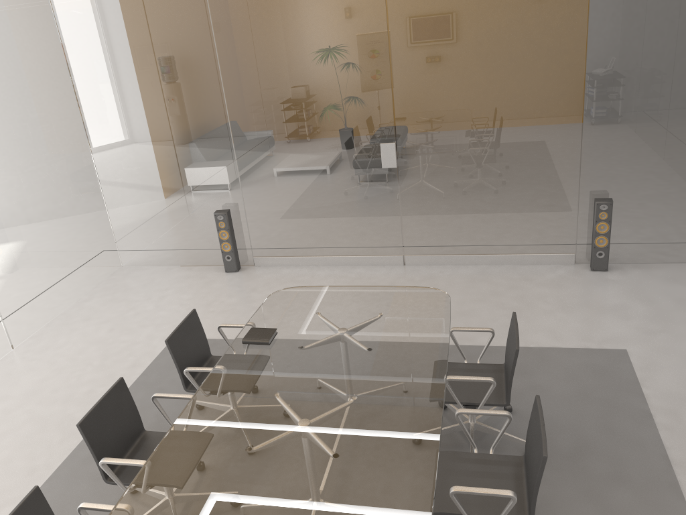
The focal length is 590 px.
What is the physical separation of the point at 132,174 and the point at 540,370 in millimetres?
4755

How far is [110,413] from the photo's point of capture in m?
3.25

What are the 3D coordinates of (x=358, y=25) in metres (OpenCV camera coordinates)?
(0.15, -2.13, 5.47)

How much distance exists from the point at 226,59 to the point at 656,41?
12.8 ft

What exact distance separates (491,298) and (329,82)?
8.42ft

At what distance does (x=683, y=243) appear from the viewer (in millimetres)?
5648

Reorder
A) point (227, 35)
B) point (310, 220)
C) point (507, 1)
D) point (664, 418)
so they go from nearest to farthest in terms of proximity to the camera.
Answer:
point (664, 418)
point (507, 1)
point (227, 35)
point (310, 220)

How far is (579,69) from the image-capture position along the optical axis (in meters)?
5.23

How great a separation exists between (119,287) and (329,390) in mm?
4193

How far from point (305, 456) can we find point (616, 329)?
314cm

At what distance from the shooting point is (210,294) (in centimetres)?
618

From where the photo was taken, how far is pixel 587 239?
5.83m

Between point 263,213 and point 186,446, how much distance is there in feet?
12.6

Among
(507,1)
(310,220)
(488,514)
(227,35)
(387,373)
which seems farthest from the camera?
(310,220)

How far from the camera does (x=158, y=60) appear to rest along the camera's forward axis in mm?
6027

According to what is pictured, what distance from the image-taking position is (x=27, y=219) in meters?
5.71

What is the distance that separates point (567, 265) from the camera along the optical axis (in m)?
5.95

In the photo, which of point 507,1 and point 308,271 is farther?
point 308,271

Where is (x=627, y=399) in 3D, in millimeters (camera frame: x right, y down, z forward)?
(1903, 948, 3975)

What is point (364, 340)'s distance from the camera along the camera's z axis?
11.9ft

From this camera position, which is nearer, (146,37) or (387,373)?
(387,373)

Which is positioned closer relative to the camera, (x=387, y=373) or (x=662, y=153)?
(x=387, y=373)

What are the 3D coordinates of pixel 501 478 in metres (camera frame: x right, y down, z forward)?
(0.77, 1.07, 2.89)
